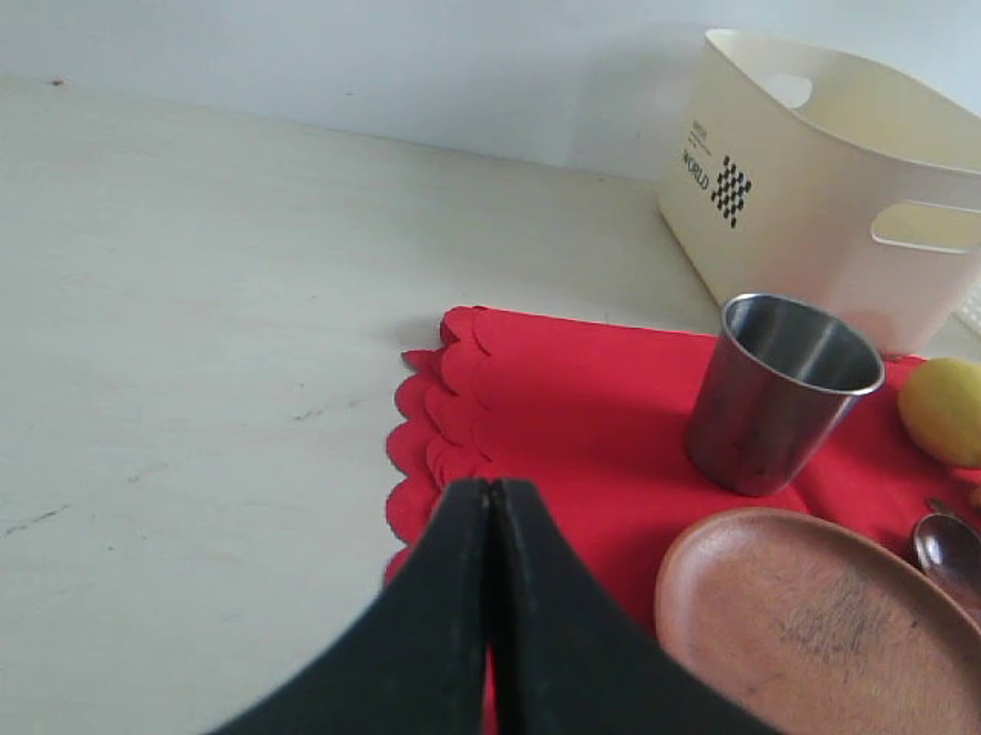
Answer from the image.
Question: How far is the wooden plate seen at column 816, row 628 from the end of the gripper fingers in cm? Number only.
Answer: 24.4

Question: How far is the cup seen at column 764, row 406 from the end of the gripper fingers in cm? Number only.
Answer: 24.8

